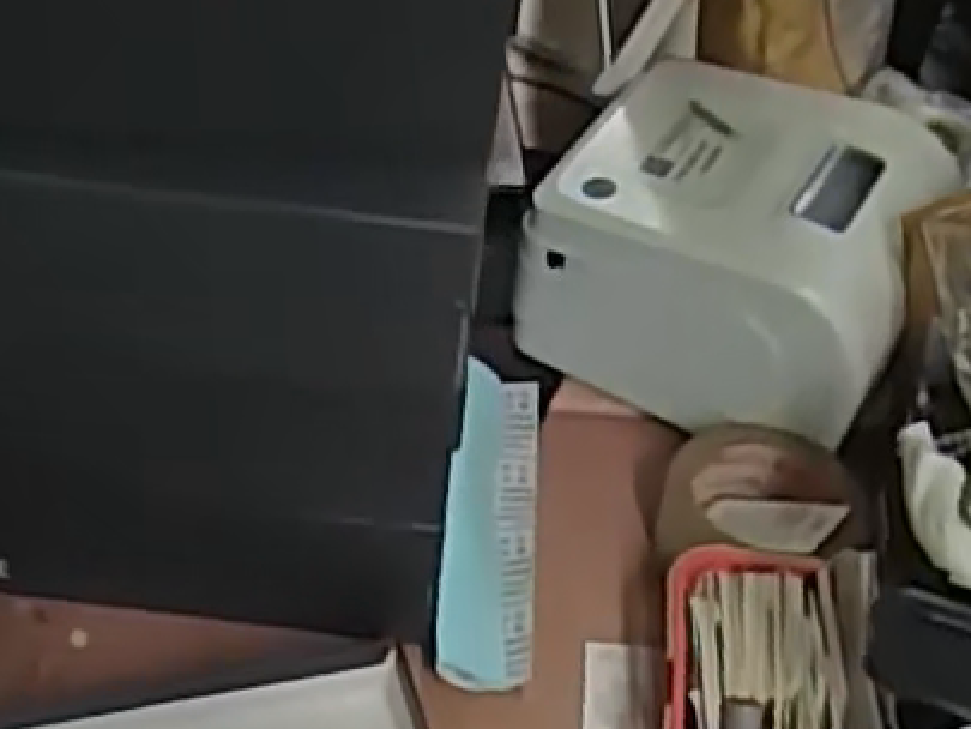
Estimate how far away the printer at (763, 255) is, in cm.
86.4
